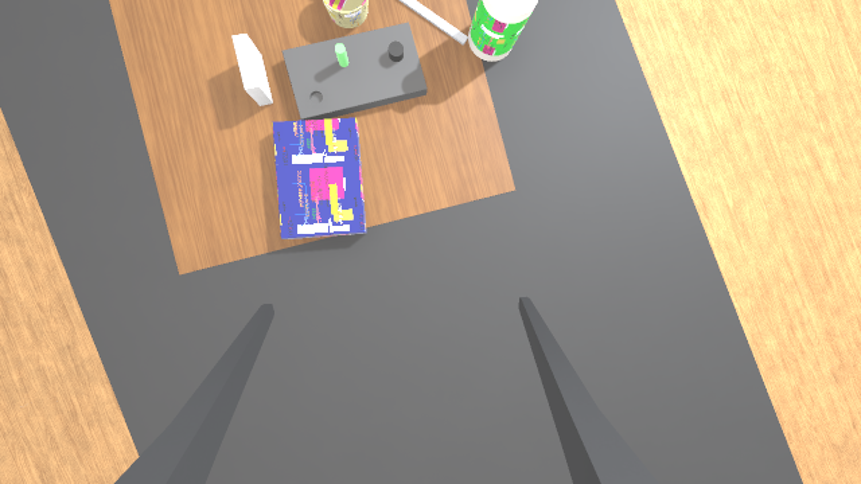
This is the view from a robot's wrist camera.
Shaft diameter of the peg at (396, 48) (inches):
0.7
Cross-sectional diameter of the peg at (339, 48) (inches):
0.5
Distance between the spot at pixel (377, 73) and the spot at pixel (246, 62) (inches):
5.9
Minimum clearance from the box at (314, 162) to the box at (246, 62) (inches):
1.3
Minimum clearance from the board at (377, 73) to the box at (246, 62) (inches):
1.1
